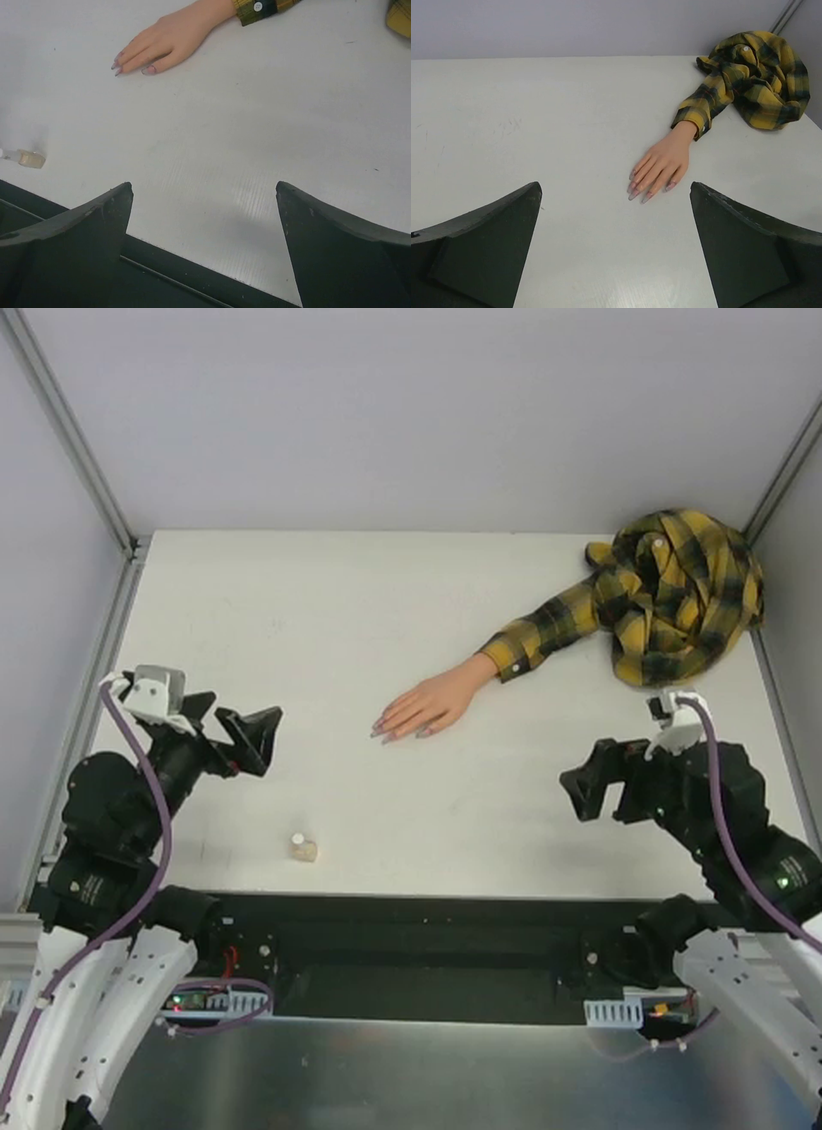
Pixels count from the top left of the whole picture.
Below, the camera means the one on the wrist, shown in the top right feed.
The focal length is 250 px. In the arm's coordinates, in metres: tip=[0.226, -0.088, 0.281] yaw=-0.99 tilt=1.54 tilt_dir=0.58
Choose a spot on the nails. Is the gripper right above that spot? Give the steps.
Nails: pixel (633, 195)
Where the gripper would land: (581, 282)
Offset right in the picture ≈ 0.082 m
Offset up in the picture ≈ 0.150 m
Picture right, in the arm's axes = (cos(yaw), sin(yaw)) = (cos(-0.99), sin(-0.99)) = (0.549, -0.836)
Picture up, in the arm's axes = (-sin(yaw), cos(yaw)) = (0.836, 0.549)
Move = offset right × picture right + offset up × picture up = 0.082 × (0.549, -0.836) + 0.150 × (0.836, 0.549) = (0.170, 0.014) m
Target = tip + move = (0.226, -0.088) + (0.170, 0.014) = (0.396, -0.074) m
Length of the move = √(0.170² + 0.014²) = 0.171 m
Lined up (within 0.02 m)? 0.171 ≥ 0.02, so no
